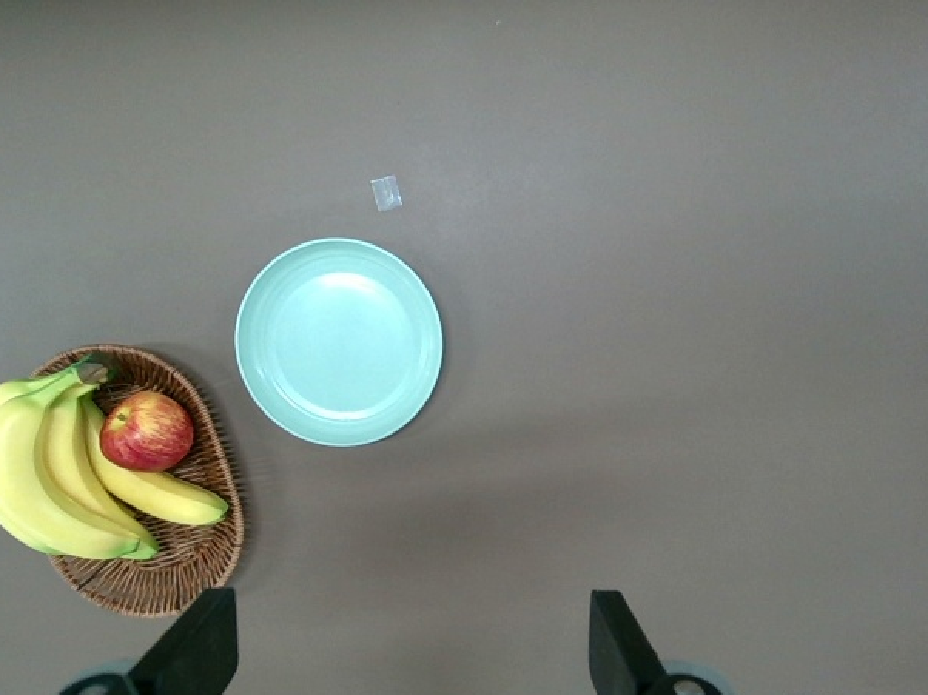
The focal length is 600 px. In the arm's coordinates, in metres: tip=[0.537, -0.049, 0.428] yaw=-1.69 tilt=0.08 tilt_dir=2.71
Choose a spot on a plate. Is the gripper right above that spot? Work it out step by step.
Plate: at (336, 322)
Spot straight below the gripper: (453, 369)
Offset right in the picture ≈ -0.113 m
Offset up in the picture ≈ 0.048 m
Picture right, in the arm's axes = (cos(yaw), sin(yaw)) = (cos(-1.69), sin(-1.69)) = (-0.119, -0.993)
Picture up, in the arm's axes = (-sin(yaw), cos(yaw)) = (0.993, -0.119)
Move = offset right × picture right + offset up × picture up = -0.113 × (-0.119, -0.993) + 0.048 × (0.993, -0.119) = (0.061, 0.106) m
Goal = tip + move = (0.537, -0.049) + (0.061, 0.106) = (0.598, 0.057) m
Distance to move = √(0.061² + 0.106²) = 0.122 m
Lined up (within 0.02 m)? 0.122 ≥ 0.02, so no
